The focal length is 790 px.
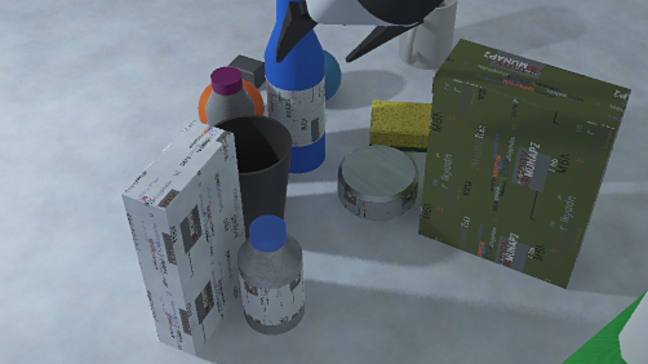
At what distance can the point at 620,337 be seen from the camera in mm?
457

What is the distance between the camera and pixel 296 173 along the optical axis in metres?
0.869

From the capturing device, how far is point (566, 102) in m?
0.630

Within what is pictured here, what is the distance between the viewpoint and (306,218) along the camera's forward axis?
0.822m

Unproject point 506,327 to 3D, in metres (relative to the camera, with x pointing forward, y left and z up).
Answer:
(0.723, -0.169, -0.134)

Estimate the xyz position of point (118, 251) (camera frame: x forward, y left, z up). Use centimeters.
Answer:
(79.7, 19.8, -6.6)

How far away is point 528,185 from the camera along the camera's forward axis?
0.687m

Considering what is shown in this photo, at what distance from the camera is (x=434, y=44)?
0.974 m

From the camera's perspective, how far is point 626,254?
779mm

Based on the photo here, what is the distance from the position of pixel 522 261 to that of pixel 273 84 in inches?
11.89

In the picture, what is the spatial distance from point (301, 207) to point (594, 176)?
1.035 feet

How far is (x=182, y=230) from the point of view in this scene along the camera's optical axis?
2.007ft

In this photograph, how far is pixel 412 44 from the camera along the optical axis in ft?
3.083

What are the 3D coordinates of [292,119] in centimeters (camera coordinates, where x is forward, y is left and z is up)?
(81.4, 3.2, 6.5)
